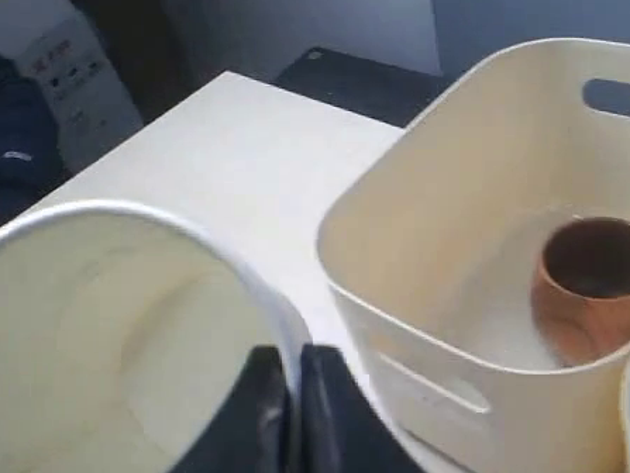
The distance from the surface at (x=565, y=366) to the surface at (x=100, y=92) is 53.9 inches.
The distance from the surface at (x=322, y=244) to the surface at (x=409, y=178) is 3.6 inches.
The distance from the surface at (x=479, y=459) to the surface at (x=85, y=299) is 11.5 inches.
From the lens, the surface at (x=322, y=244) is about 15.2 inches away.
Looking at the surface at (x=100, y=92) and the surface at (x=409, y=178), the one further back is the surface at (x=100, y=92).
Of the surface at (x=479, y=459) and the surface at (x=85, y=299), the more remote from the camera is the surface at (x=479, y=459).
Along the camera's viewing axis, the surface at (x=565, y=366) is 17.6 inches out.
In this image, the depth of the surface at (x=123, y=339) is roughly 6.7 inches.
